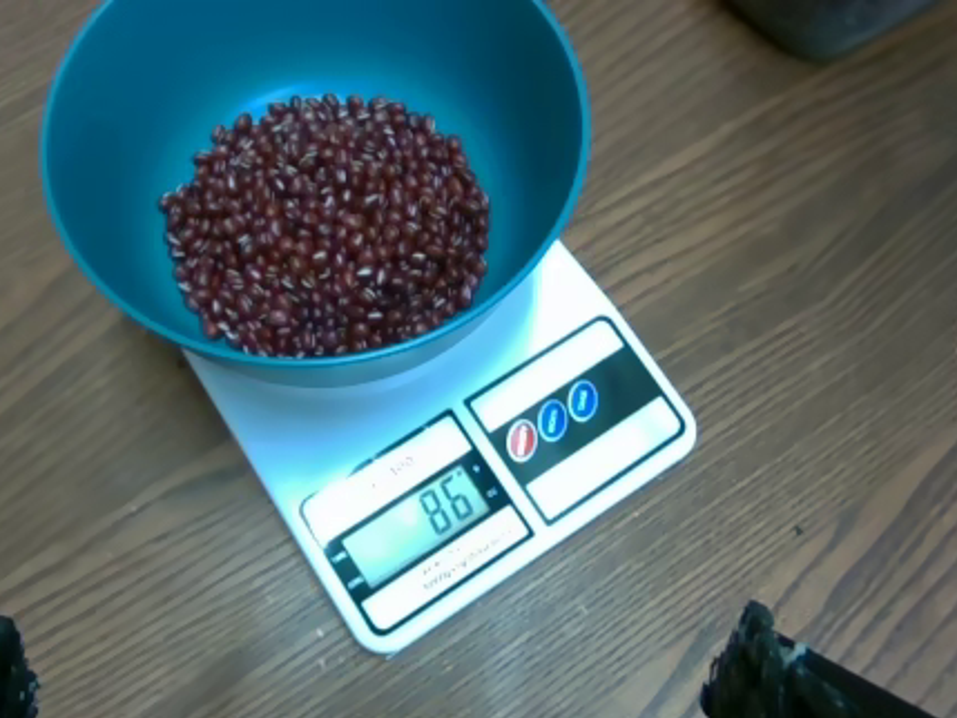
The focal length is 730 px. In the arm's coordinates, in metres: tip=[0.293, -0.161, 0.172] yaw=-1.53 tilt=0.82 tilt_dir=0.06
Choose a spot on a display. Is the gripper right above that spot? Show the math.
Display: pixel (433, 513)
Where the gripper would land: (390, 670)
Offset right in the image ~ 0.015 m
Offset up in the image ~ 0.053 m
Image right, in the arm's axes = (cos(yaw), sin(yaw)) = (cos(-1.53), sin(-1.53)) = (0.041, -0.999)
Image up, in the arm's axes = (-sin(yaw), cos(yaw)) = (0.999, 0.041)
Move = offset right * image right + offset up * image up = 0.015 * (0.041, -0.999) + 0.053 * (0.999, 0.041) = (0.054, -0.013) m
Target = tip + move = (0.293, -0.161) + (0.054, -0.013) = (0.347, -0.174) m
Distance to move = sqrt(0.054**2 + (-0.013)**2) = 0.056 m
Lined up (within 0.02 m)? 0.056 >= 0.02, so no
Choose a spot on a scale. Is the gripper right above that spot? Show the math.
Scale: pixel (438, 469)
Where the gripper would land: (390, 670)
Offset right in the image ~ 0.018 m
Offset up in the image ~ 0.069 m
Image right, in the arm's axes = (cos(yaw), sin(yaw)) = (cos(-1.53), sin(-1.53)) = (0.041, -0.999)
Image up, in the arm's axes = (-sin(yaw), cos(yaw)) = (0.999, 0.041)
Move = offset right * image right + offset up * image up = 0.018 * (0.041, -0.999) + 0.069 * (0.999, 0.041) = (0.070, -0.015) m
Target = tip + move = (0.293, -0.161) + (0.070, -0.015) = (0.363, -0.176) m
Distance to move = sqrt(0.070**2 + (-0.015)**2) = 0.072 m
Lined up (within 0.02 m)? 0.072 >= 0.02, so no
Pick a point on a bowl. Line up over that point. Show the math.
Bowl: pixel (175, 65)
Where the gripper would land: (390, 670)
Offset right in the image ~ -0.079 m
Offset up in the image ~ 0.205 m
Image right, in the arm's axes = (cos(yaw), sin(yaw)) = (cos(-1.53), sin(-1.53)) = (0.041, -0.999)
Image up, in the arm's axes = (-sin(yaw), cos(yaw)) = (0.999, 0.041)
Move = offset right * image right + offset up * image up = -0.079 * (0.041, -0.999) + 0.205 * (0.999, 0.041) = (0.202, 0.087) m
Target = tip + move = (0.293, -0.161) + (0.202, 0.087) = (0.495, -0.074) m
Distance to move = sqrt(0.202**2 + 0.087**2) = 0.220 m
Lined up already (within 0.02 m)? 0.220 >= 0.02, so no
